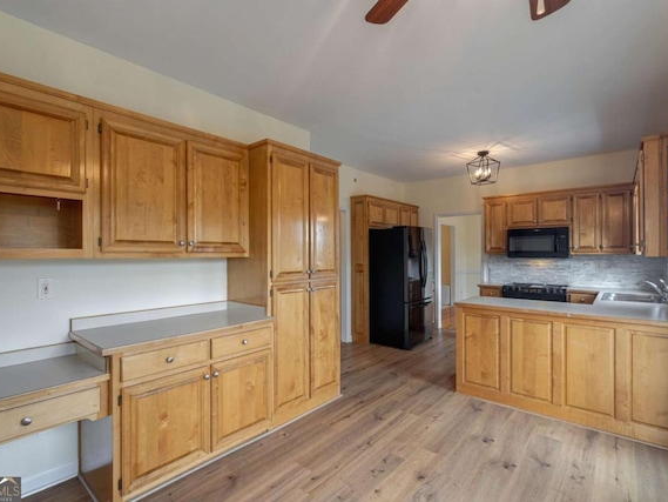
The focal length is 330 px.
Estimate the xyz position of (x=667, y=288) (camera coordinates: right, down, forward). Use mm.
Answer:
(3788, 428, 3962)

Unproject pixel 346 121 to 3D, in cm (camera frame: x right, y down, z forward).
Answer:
(12, -129, 336)

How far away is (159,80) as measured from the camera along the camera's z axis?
241cm

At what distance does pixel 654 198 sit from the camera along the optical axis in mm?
2290

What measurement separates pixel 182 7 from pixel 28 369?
209cm

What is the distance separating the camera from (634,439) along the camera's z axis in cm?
253

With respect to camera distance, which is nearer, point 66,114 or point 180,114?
point 66,114

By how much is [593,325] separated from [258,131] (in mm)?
3216

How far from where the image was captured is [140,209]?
2.04 meters

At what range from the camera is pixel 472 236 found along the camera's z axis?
7982 mm

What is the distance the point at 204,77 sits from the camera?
2.46 meters

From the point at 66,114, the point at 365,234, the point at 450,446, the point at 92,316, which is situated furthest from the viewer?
the point at 365,234

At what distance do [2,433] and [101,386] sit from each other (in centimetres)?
38

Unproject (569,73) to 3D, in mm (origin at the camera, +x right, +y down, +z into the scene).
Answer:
(1722, -1298, 2520)

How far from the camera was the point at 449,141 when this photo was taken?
399cm

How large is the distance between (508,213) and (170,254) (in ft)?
15.3

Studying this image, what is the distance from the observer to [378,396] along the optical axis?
128 inches

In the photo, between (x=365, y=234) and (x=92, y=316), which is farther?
(x=365, y=234)

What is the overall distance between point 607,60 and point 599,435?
2694 mm

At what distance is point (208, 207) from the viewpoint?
7.89 feet

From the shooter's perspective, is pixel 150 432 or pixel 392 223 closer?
pixel 150 432

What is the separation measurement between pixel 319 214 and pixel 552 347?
2.23 meters

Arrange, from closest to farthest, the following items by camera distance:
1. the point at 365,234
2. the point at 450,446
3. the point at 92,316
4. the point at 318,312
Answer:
the point at 92,316 < the point at 450,446 < the point at 318,312 < the point at 365,234
